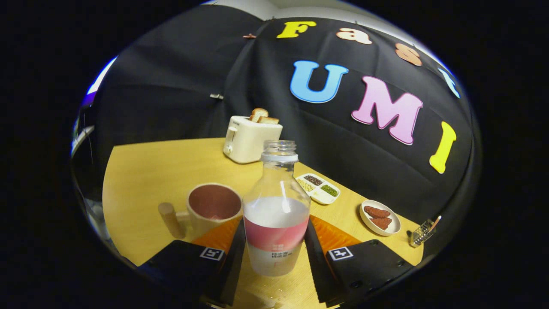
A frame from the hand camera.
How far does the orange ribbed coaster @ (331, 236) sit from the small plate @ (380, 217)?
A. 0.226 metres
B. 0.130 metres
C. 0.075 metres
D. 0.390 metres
D

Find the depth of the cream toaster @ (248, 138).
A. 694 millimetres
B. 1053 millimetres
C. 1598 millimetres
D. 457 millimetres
D

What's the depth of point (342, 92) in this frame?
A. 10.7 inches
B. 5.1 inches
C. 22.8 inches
C

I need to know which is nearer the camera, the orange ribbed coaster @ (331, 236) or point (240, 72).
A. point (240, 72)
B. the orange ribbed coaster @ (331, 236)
B

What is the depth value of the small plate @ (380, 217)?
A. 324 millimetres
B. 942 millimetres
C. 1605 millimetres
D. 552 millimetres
A

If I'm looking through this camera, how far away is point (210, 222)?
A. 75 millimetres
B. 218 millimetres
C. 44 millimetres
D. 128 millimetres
D

